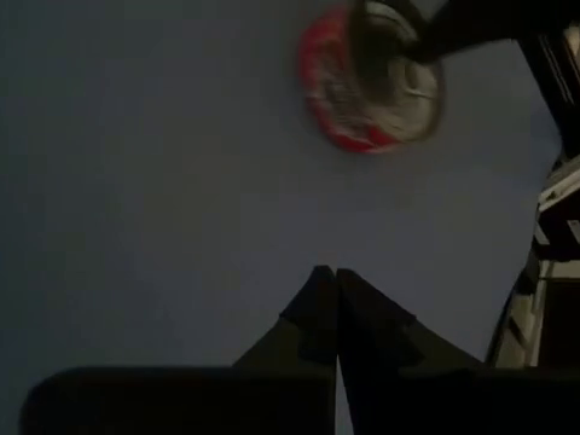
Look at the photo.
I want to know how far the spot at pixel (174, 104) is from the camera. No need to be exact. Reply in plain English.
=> Along the camera's viewing axis, the spot at pixel (174, 104) is 169 mm out.
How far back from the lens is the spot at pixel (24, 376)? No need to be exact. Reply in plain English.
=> The image puts the spot at pixel (24, 376) at a depth of 129 mm.
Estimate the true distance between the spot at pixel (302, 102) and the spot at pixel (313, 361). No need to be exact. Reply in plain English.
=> Straight-line distance, the spot at pixel (302, 102) to the spot at pixel (313, 361): 174 mm.
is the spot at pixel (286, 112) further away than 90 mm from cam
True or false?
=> true
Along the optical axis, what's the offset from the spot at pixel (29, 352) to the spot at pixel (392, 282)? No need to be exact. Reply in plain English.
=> Relative to the spot at pixel (29, 352), the spot at pixel (392, 282) is further back by 106 mm.
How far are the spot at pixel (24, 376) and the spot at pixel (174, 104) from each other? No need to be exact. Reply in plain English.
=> From the spot at pixel (24, 376) to the spot at pixel (174, 104) it is 114 mm.
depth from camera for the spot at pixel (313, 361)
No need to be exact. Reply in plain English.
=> The image puts the spot at pixel (313, 361) at a depth of 59 mm.
